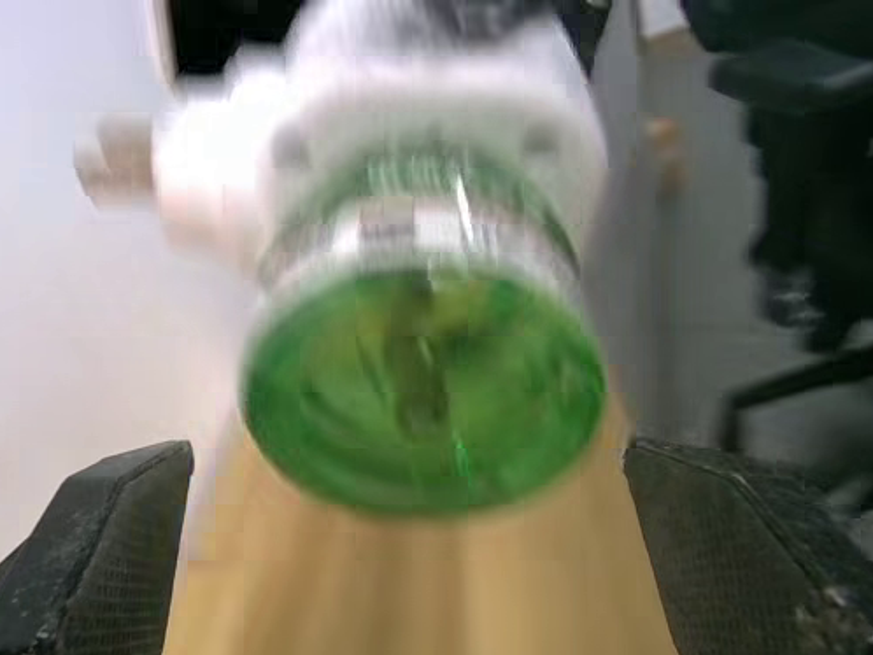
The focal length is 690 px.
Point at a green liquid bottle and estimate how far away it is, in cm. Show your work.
Position in the image: (423, 377)
Endpoints: (365, 157), (453, 512)
Span in the image = sqrt((453 - 365)**2 + (512 - 157)**2) = 366 px
True span ~ 5.5 cm
Distance from the camera = focal length * true span / span in the image = 690 * 5.5 / 366 = 10.4 cm
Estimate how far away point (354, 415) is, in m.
0.100
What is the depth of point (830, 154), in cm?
80.6
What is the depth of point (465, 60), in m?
0.099
